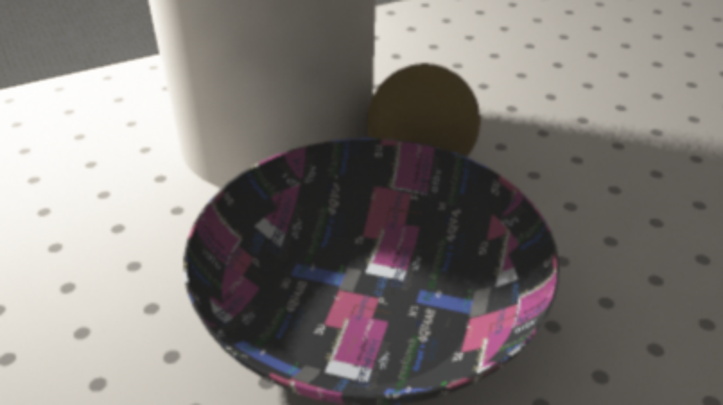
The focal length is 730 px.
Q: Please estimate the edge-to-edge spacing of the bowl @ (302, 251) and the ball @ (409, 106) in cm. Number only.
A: 1.2
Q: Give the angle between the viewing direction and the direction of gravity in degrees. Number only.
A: 51
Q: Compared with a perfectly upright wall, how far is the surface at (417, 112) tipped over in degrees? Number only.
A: 41
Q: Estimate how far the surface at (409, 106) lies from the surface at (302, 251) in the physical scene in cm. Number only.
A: 9.9
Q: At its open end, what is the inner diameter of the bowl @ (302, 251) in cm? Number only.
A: 16.4
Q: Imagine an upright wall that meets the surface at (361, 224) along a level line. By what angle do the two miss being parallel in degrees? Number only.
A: 54
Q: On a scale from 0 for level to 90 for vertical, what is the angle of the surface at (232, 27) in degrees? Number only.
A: 90
